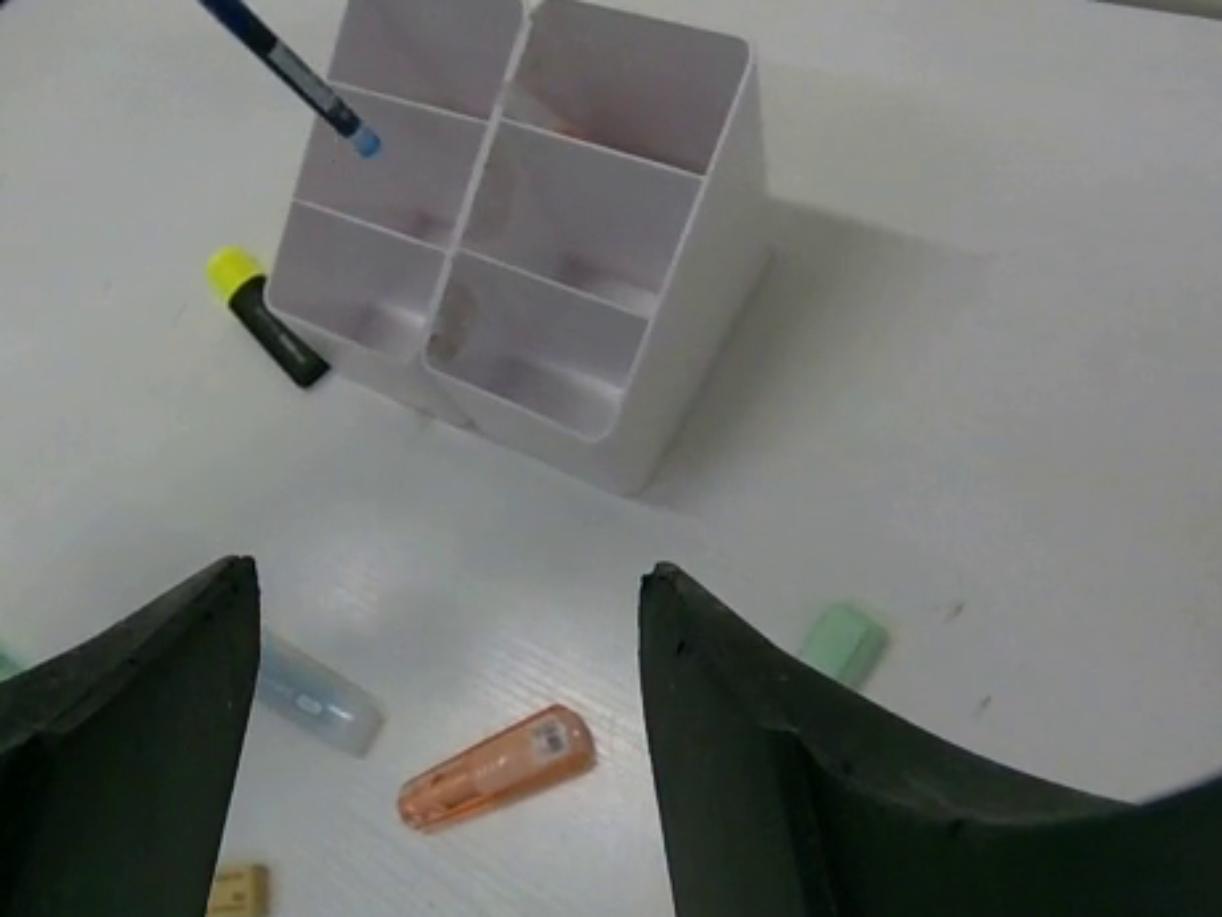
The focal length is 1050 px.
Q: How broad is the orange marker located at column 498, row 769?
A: Roughly 26mm.
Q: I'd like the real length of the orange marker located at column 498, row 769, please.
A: I make the orange marker located at column 498, row 769 about 90mm.
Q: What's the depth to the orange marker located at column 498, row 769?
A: The camera is 428mm from the orange marker located at column 498, row 769.
